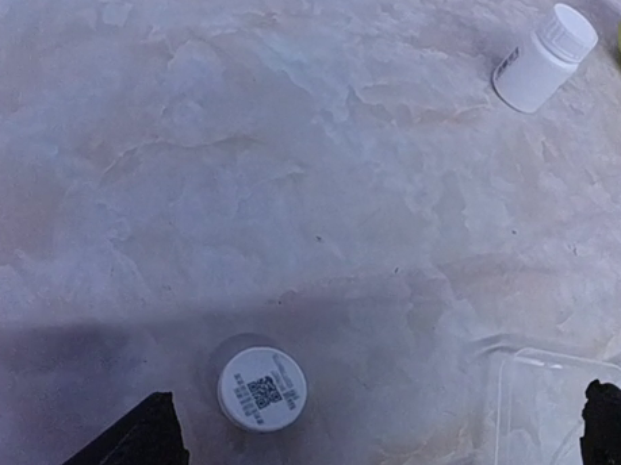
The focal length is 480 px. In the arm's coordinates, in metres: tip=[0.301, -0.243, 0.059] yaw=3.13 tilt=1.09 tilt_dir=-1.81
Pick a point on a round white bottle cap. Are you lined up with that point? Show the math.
Round white bottle cap: pixel (261, 383)
Spot straight below the gripper: (316, 434)
Gap right in the picture ≈ -0.020 m
Gap up in the picture ≈ 0.014 m
Picture right, in the arm's axes = (cos(yaw), sin(yaw)) = (cos(3.13), sin(3.13)) = (-1.000, 0.012)
Picture up, in the arm's axes = (-sin(yaw), cos(yaw)) = (-0.012, -1.000)
Move = gap right × picture right + gap up × picture up = -0.020 × (-1.000, 0.012) + 0.014 × (-0.012, -1.000) = (0.020, -0.014) m
Target = tip + move = (0.301, -0.243) + (0.020, -0.014) = (0.321, -0.257) m
Length of the move = √(0.020² + (-0.014)²) = 0.024 m
Lined up (within 0.02 m)? 0.024 ≥ 0.02, so no
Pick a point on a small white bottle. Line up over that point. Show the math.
Small white bottle: pixel (547, 58)
Spot straight below the gripper: (316, 434)
Gap right in the picture ≈ 0.098 m
Gap up in the picture ≈ 0.165 m
Picture right, in the arm's axes = (cos(yaw), sin(yaw)) = (cos(3.13), sin(3.13)) = (-1.000, 0.012)
Picture up, in the arm's axes = (-sin(yaw), cos(yaw)) = (-0.012, -1.000)
Move = gap right × picture right + gap up × picture up = 0.098 × (-1.000, 0.012) + 0.165 × (-0.012, -1.000) = (-0.100, -0.164) m
Target = tip + move = (0.301, -0.243) + (-0.100, -0.164) = (0.201, -0.407) m
Length of the move = √((-0.100)² + (-0.164)²) = 0.192 m
Lined up already (within 0.02 m)? 0.192 ≥ 0.02, so no
